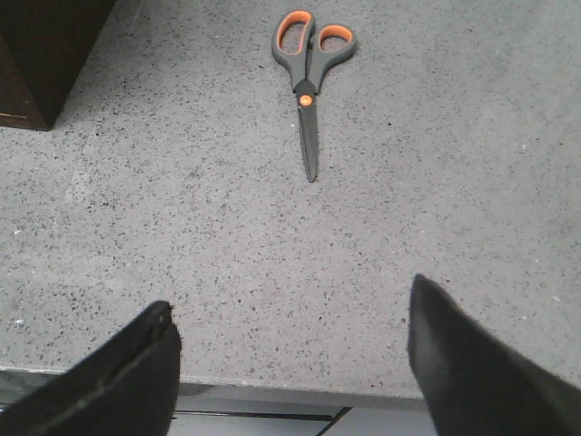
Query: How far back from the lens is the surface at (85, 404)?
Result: approx. 0.070 metres
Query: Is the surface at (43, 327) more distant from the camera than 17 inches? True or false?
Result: false
